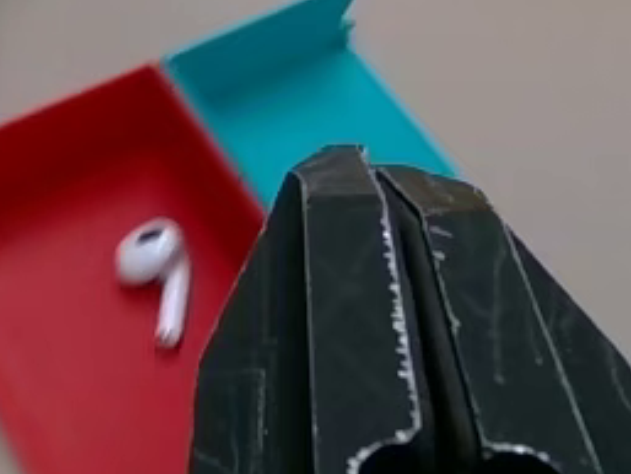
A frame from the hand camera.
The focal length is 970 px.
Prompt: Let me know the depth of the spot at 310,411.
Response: About 0.062 metres from the camera.

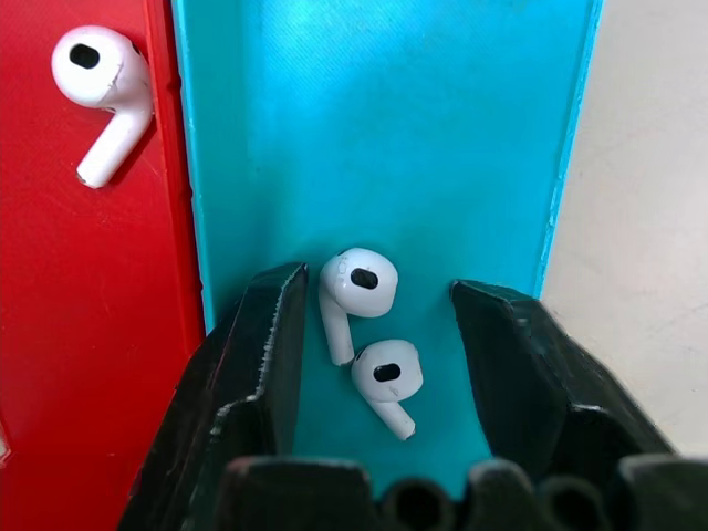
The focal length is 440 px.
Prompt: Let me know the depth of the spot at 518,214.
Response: About 0.099 metres from the camera.

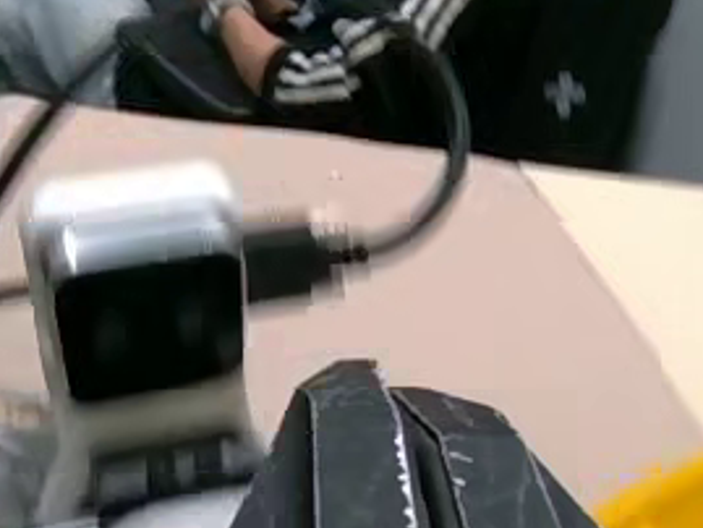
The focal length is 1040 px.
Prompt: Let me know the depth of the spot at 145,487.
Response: About 0.219 metres from the camera.

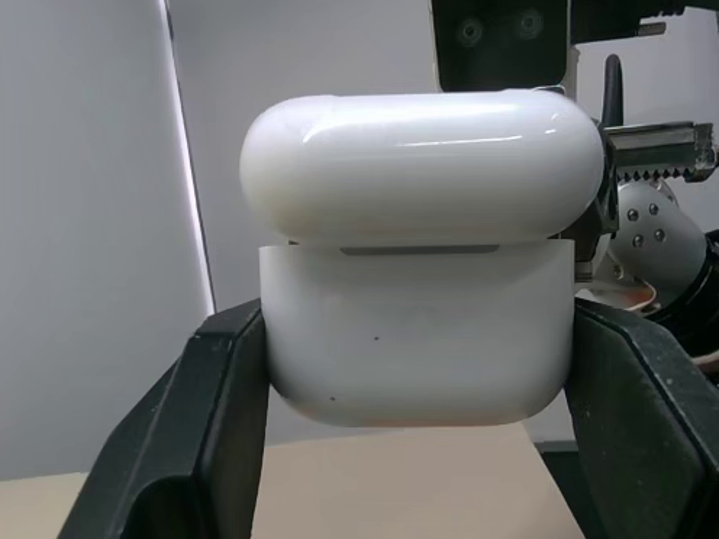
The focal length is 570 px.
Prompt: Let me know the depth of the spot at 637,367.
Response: About 0.072 metres from the camera.

